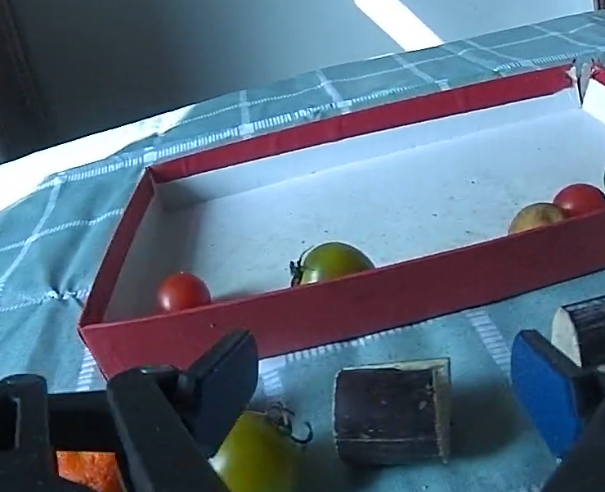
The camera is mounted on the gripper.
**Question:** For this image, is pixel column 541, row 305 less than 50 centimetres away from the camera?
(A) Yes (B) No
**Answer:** A

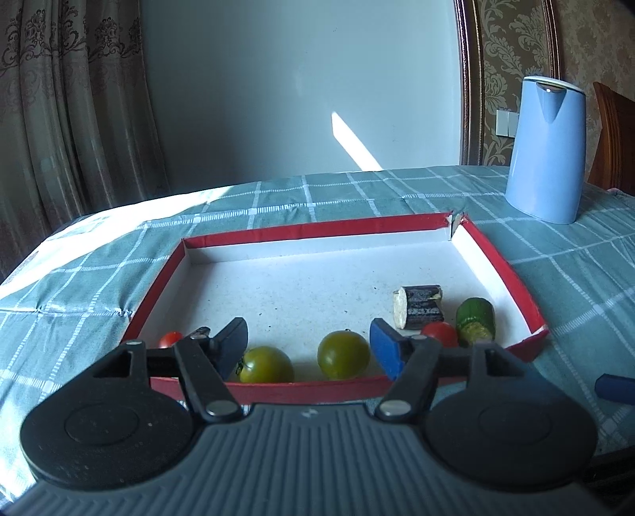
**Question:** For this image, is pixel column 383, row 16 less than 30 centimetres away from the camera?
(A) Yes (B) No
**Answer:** B

